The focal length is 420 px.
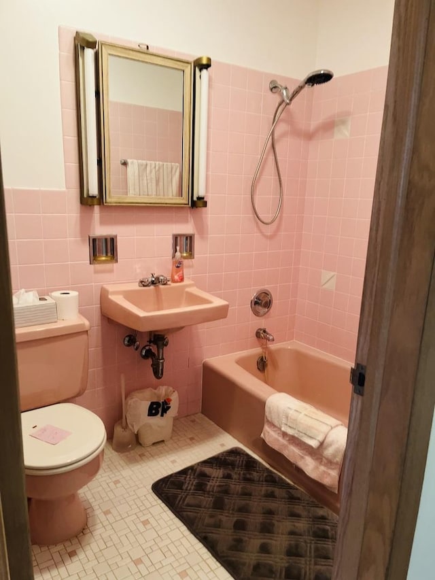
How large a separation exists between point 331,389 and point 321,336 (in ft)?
1.16

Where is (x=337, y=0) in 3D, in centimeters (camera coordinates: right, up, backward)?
(68, 164, -237)

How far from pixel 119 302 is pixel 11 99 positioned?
0.96 meters

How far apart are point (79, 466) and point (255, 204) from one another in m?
1.71

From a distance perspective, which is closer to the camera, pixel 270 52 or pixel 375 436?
pixel 375 436

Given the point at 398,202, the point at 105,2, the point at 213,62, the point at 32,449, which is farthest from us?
the point at 213,62

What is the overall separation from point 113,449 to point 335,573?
1.52 metres

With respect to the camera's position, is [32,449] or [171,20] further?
[171,20]

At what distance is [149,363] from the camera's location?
237cm

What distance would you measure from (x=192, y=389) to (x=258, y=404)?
0.56 m

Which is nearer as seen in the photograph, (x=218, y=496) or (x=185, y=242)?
(x=218, y=496)

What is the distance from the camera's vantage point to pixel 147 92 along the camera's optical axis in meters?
2.03

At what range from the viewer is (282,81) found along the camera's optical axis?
2.45 m

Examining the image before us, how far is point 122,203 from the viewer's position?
6.71ft

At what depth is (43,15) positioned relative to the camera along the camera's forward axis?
67.4 inches

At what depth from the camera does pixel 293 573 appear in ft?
5.08

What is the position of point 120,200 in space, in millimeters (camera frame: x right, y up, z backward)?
(-473, 435, -2041)

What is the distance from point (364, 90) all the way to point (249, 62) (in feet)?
2.15

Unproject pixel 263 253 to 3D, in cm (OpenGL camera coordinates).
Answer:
(29, 23, -265)

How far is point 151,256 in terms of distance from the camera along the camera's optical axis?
7.32ft

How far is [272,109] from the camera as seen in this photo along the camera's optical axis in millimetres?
2453

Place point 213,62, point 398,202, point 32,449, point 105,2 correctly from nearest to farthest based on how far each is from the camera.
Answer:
1. point 398,202
2. point 32,449
3. point 105,2
4. point 213,62

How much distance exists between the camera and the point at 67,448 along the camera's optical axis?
1.54m
